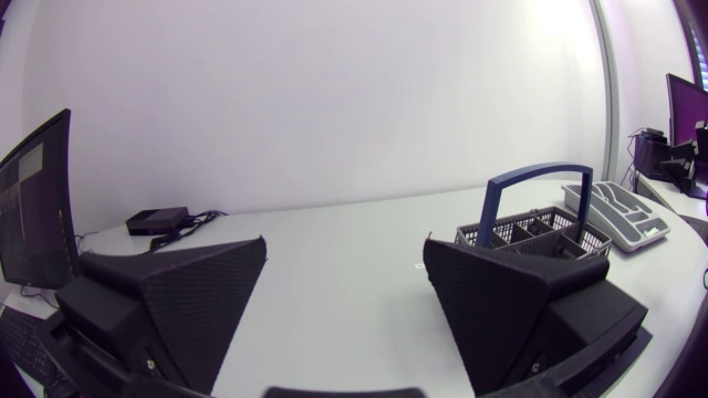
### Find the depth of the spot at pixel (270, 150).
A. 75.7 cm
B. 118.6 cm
A. 75.7 cm

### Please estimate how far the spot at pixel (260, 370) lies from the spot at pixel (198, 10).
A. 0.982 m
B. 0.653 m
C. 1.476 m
A. 0.982 m

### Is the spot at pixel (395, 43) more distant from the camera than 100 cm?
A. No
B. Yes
A. No

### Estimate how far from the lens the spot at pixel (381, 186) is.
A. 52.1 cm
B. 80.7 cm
B. 80.7 cm

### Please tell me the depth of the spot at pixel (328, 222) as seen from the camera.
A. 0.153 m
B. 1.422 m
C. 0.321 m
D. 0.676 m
D. 0.676 m

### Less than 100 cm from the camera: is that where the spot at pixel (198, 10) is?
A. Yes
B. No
A. Yes

